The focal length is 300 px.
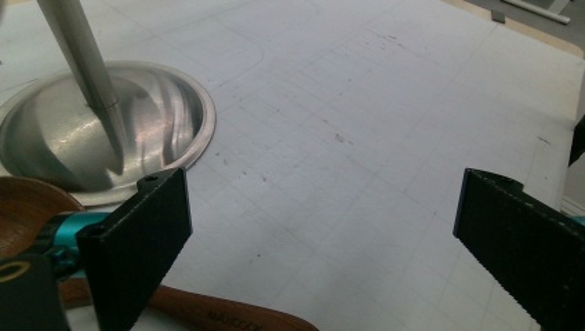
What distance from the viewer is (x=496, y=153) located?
0.255m

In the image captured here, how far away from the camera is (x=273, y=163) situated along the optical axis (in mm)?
215

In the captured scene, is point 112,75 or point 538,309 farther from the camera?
point 112,75

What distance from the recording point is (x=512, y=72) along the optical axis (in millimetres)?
351

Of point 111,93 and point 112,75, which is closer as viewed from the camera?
point 111,93

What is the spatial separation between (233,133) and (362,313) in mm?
149

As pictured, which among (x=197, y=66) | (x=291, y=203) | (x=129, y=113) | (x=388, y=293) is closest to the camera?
(x=388, y=293)

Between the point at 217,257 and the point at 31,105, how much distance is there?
17.7cm

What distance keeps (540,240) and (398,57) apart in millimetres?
307

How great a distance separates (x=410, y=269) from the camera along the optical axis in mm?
178

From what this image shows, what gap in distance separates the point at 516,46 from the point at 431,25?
0.117m

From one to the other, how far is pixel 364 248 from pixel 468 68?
277 mm

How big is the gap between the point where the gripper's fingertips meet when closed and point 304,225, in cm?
7.9

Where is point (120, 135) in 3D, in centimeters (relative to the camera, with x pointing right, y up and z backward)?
(-11.7, 2.0, -20.3)

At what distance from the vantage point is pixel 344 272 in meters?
0.172

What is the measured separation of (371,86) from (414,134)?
0.068 metres

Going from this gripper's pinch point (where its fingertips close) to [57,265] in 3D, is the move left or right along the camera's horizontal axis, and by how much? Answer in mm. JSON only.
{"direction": "left", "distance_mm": 58}

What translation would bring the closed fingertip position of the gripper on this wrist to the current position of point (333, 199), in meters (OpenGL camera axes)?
(0.018, -0.015, -0.089)

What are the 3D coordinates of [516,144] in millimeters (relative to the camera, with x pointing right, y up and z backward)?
(202, 19, -267)

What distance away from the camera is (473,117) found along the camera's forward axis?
0.283 m

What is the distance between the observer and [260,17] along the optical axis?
34.8cm

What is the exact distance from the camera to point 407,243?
0.189 meters

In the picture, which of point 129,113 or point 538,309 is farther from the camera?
point 129,113

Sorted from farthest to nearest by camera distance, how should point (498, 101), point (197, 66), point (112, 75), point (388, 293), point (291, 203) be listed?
point (498, 101) > point (197, 66) > point (112, 75) > point (291, 203) > point (388, 293)

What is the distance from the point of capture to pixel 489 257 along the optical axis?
0.274ft

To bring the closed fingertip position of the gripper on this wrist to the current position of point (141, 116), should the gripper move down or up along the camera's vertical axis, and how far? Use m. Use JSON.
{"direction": "up", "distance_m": 0.043}

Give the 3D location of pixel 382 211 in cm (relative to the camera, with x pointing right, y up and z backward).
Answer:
(6.1, -3.1, -20.1)
